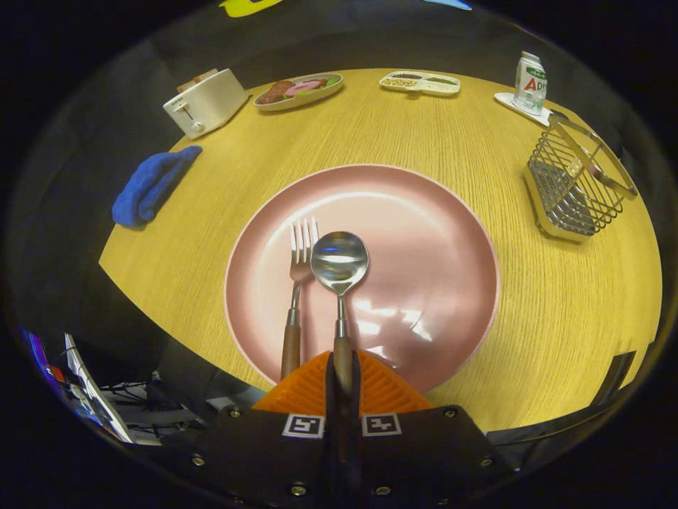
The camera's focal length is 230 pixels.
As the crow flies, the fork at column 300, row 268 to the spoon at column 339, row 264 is 32 mm.
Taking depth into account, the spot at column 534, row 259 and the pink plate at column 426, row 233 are 103 mm apart.
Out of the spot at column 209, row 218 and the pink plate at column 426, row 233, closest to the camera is the pink plate at column 426, row 233.
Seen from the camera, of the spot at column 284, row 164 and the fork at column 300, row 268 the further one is the spot at column 284, row 164.
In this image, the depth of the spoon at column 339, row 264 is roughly 167 mm.
